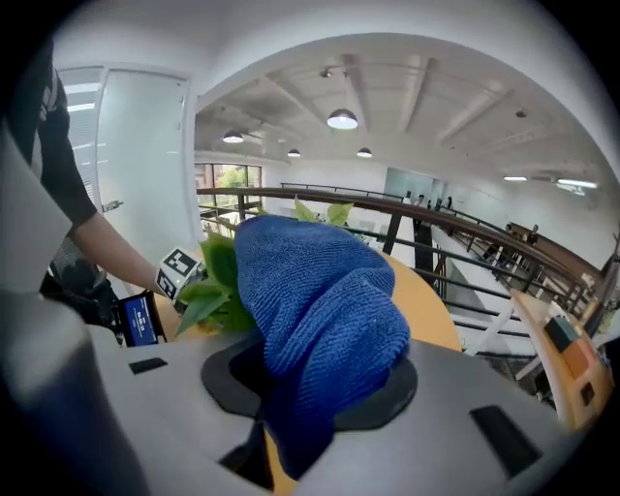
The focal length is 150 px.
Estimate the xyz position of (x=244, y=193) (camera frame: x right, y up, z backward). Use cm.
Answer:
(-61.7, 51.7, -123.6)

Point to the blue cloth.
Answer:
[320,310]

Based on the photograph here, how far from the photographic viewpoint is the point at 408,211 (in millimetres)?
745

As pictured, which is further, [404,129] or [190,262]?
[404,129]

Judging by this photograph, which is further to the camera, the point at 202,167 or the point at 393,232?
the point at 202,167

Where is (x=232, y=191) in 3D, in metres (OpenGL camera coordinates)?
(-0.772, 0.570, -1.287)

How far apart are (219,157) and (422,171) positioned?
723.3 cm

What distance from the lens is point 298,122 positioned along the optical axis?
4127 mm

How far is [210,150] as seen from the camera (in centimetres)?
327.1

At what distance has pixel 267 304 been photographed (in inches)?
2.98

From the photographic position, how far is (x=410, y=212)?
29.16 inches

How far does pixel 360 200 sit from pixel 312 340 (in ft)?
3.006

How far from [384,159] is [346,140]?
1.637 metres

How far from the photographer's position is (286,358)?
0.213ft

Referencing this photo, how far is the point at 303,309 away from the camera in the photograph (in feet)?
0.238

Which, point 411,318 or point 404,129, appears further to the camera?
point 404,129

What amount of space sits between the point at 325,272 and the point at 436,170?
705.0 centimetres

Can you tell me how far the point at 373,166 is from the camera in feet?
16.768
